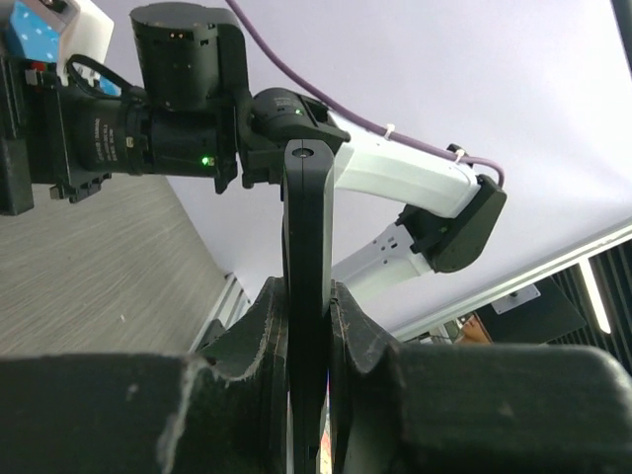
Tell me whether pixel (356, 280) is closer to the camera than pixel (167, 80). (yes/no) no
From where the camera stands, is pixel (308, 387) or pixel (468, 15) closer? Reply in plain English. Pixel (308, 387) is closer.
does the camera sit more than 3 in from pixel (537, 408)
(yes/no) no
